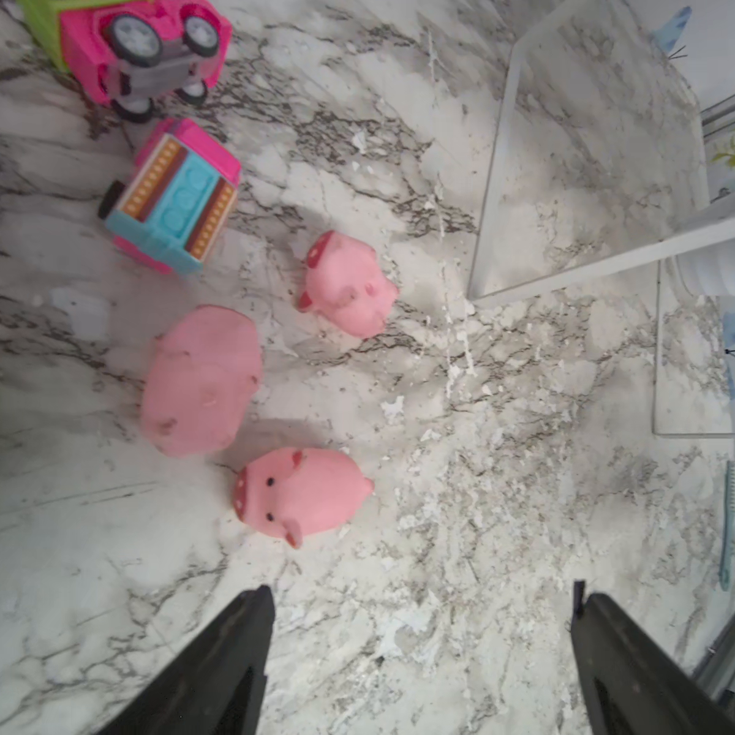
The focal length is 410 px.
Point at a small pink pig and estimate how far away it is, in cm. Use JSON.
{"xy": [301, 491], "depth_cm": 14.4}
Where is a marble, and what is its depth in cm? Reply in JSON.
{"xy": [40, 565], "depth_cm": 12.0}
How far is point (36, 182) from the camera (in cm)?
12.6
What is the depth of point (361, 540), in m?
0.190
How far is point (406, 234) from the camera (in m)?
0.224
